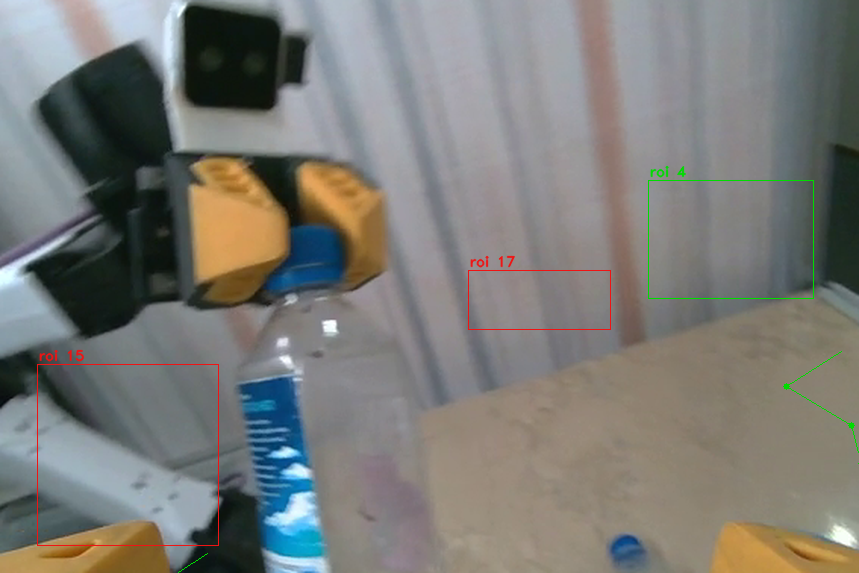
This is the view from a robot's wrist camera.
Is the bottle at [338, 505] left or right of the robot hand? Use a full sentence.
For alignment with the bottle at [338, 505], the direction of travel is left.
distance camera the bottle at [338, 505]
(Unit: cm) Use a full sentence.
The camera is separated from the bottle at [338, 505] by 20.3 centimetres.
